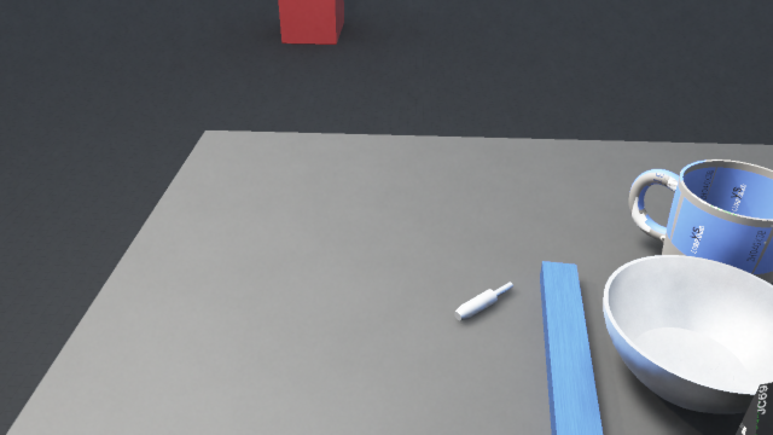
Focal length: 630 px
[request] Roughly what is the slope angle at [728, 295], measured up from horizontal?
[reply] approx. 64°
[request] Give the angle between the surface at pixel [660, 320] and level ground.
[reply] approx. 48°
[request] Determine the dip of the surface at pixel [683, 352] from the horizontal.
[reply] approx. 0°
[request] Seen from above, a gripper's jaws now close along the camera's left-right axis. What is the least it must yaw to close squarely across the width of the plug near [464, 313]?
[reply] approx. 51°
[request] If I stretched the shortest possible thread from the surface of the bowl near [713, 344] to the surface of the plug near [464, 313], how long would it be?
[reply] approx. 2.6 inches
